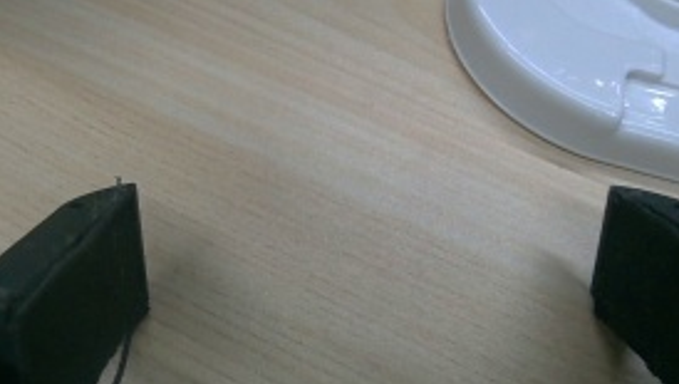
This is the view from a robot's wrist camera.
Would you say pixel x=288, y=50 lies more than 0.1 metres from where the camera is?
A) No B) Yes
B)

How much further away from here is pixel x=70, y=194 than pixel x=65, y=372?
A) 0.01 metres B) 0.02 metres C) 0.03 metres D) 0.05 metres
D)

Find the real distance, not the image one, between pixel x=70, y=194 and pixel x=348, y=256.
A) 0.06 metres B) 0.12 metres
A)

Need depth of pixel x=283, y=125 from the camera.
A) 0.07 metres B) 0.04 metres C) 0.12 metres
C)

